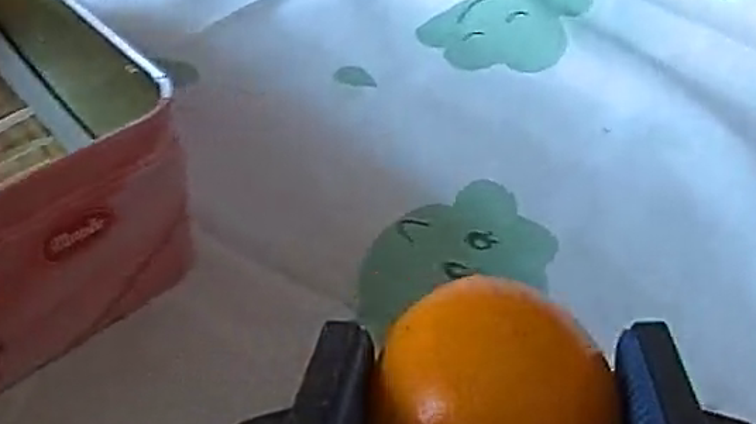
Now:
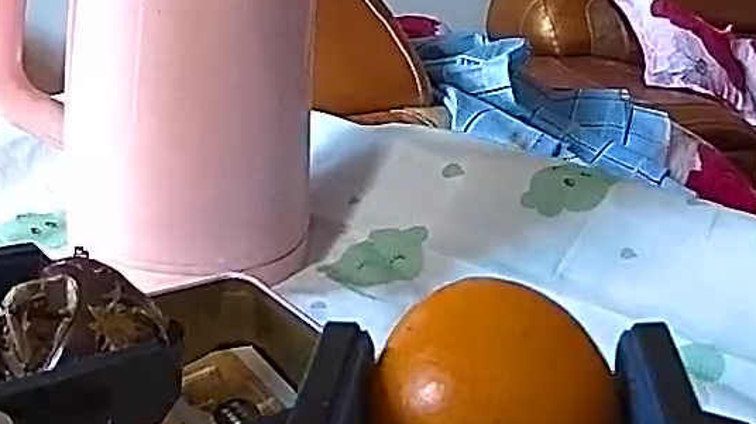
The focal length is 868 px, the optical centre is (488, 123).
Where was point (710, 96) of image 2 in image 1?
out of view
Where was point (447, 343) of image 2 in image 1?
moved
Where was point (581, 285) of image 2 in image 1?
out of view
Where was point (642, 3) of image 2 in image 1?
out of view
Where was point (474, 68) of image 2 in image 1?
out of view
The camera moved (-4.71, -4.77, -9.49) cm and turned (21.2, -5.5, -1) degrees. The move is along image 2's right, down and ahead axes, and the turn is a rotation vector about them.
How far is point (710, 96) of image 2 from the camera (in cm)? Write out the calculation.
Same point in image 1: out of view, so can't triangulate
Estimated depth ≈ 244.5 cm
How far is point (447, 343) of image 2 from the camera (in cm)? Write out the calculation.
Same point in image 1: it moved, so can't triangulate
Estimated depth ≈ 10.9 cm
